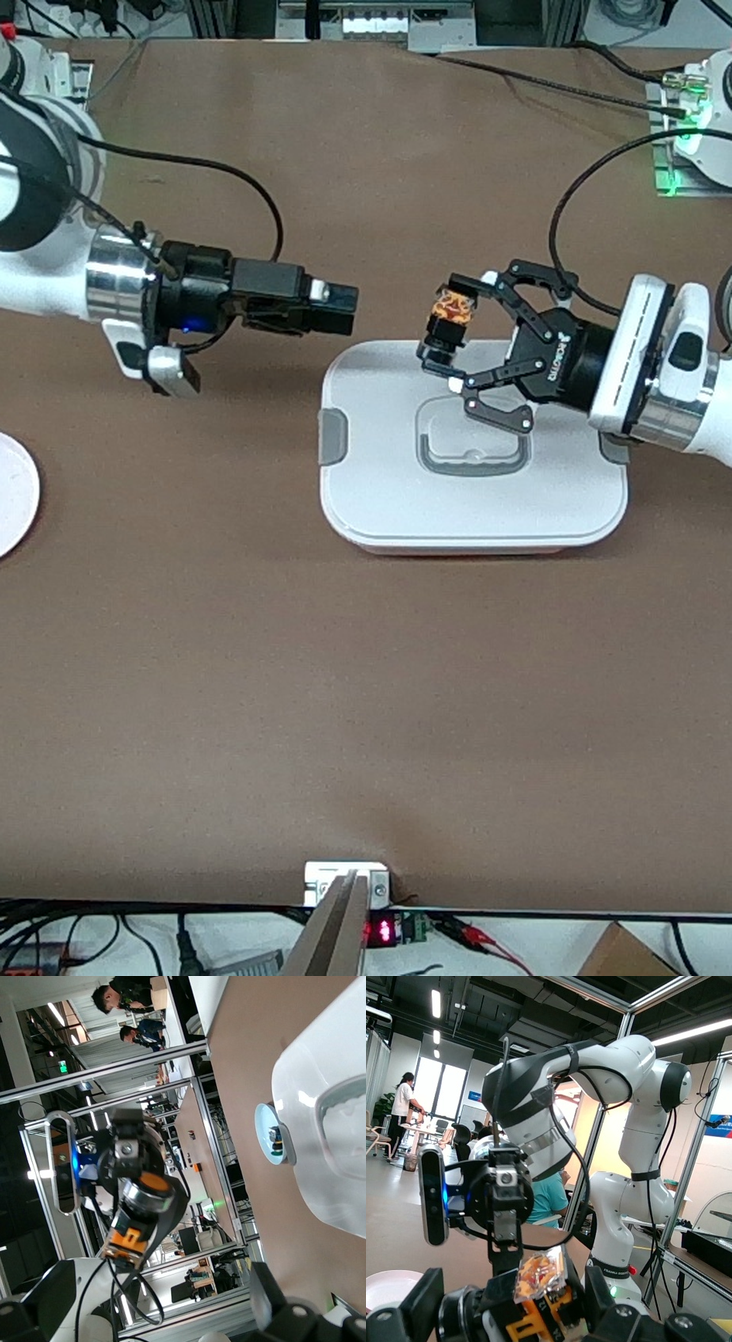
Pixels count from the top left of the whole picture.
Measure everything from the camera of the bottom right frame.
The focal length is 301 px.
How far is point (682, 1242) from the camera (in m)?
1.89
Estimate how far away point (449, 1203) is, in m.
0.34
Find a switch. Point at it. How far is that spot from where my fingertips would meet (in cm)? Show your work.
Where the fingertips would meet: at (514, 1278), depth ≈ 16.4 cm
Switch: at (542, 1285), depth ≈ 13.0 cm
Ahead = object depth - fingertip depth = 13.0 - 16.4 = -3.4 cm
Right of the fingertips ≈ 1.4 cm
Down from the fingertips ≈ -1.0 cm
Straight-line distance = √(ahead² + right² + down²) = √((-3.4)² + 1.4² + (-1.0)²) = 3.8 cm
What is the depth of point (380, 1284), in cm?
69.4
